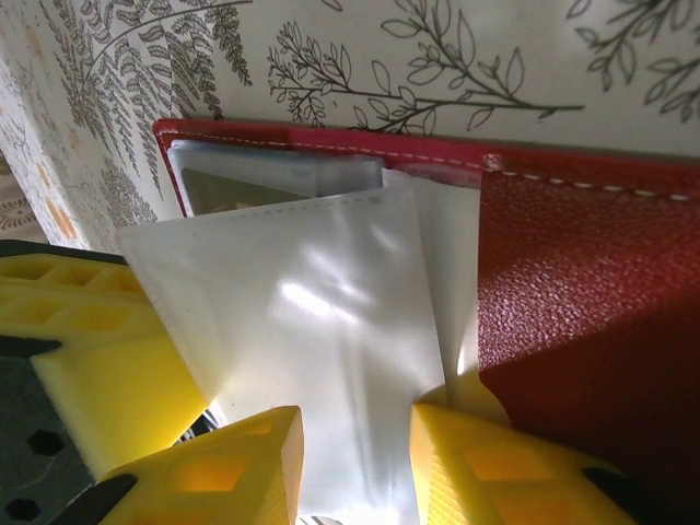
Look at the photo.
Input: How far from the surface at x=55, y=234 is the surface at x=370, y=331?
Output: Approximately 0.469 metres.
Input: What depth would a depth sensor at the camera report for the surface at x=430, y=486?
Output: Approximately 0.075 metres.
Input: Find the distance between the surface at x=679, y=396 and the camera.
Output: Approximately 0.052 metres.
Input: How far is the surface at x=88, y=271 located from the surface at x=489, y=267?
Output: Approximately 0.098 metres.
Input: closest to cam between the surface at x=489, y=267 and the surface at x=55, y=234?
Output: The surface at x=489, y=267.
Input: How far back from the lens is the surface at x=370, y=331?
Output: Approximately 0.085 metres.
